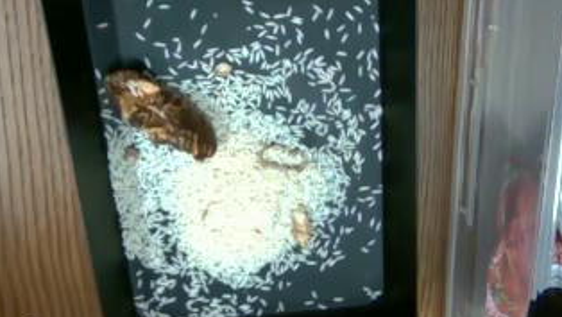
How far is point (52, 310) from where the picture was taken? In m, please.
0.391 meters
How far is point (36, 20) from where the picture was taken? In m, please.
0.314 meters
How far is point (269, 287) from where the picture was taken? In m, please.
0.393 meters
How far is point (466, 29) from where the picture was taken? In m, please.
0.338 meters
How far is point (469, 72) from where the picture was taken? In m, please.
0.349 meters
